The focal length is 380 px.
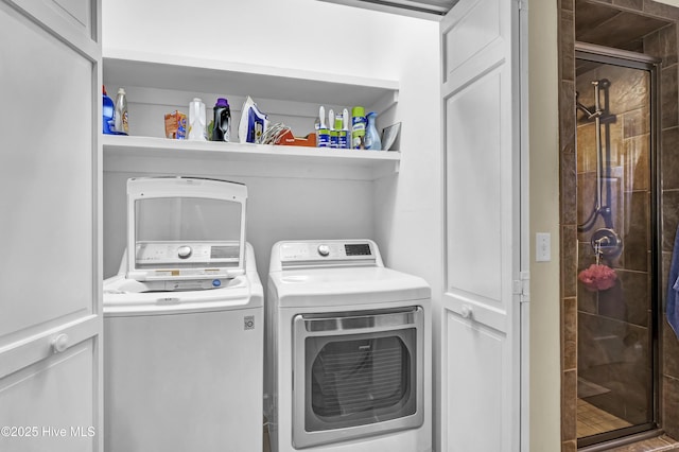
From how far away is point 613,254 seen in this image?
187 cm

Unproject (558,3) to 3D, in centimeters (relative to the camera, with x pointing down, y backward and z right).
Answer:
(-79, -136, 78)

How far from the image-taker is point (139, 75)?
2.03m

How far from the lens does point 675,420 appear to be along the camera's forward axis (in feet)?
5.62

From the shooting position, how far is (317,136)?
223 centimetres

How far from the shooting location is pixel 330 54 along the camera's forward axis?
2488 mm

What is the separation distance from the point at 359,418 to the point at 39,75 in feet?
5.45

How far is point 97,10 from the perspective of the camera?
46.7 inches

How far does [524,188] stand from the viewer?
3.91ft

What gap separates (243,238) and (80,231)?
942mm

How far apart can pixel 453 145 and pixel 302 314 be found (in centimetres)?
92

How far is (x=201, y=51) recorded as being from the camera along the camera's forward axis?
2283mm

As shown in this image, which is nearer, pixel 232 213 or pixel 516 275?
pixel 516 275

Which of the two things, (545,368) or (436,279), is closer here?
(545,368)

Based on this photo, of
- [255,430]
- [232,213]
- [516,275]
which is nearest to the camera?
[516,275]

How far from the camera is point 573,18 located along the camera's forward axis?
1381mm

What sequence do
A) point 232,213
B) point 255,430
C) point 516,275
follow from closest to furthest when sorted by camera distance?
point 516,275, point 255,430, point 232,213

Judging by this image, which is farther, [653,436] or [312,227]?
[312,227]

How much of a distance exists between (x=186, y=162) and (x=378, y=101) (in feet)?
4.13

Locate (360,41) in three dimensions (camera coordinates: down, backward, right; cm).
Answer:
(-122, -253, 14)

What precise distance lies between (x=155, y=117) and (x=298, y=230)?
3.51 ft

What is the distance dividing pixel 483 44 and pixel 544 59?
222 millimetres

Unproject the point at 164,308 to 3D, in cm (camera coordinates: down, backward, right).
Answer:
(32, -148, -68)
